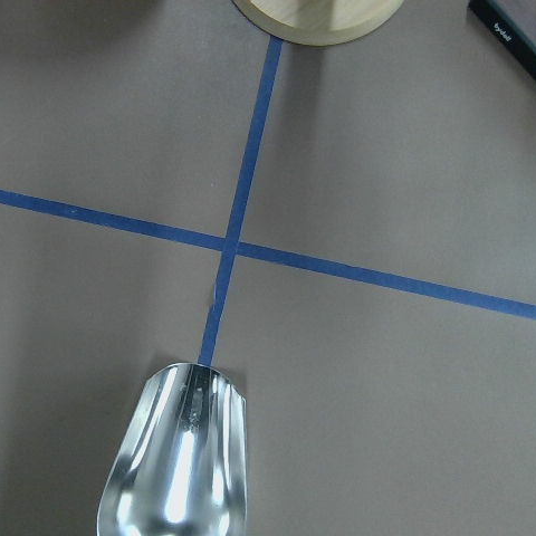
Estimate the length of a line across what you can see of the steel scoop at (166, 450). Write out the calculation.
True size ~ 8.6 cm
Endpoints: (120, 450), (245, 450)
Size in the image = 245 - 120 = 125 px
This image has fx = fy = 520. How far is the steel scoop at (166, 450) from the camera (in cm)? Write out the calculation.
Distance = focal length * true size / size in the image = 520 * 8.6 / 125 = 35.8 cm
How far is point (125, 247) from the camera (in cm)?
38.0
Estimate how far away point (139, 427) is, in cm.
35.8
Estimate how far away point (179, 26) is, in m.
0.384
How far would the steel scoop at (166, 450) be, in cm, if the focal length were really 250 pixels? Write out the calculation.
Distance = focal length * true size / size in the image = 250 * 8.6 / 125 = 17.2 cm
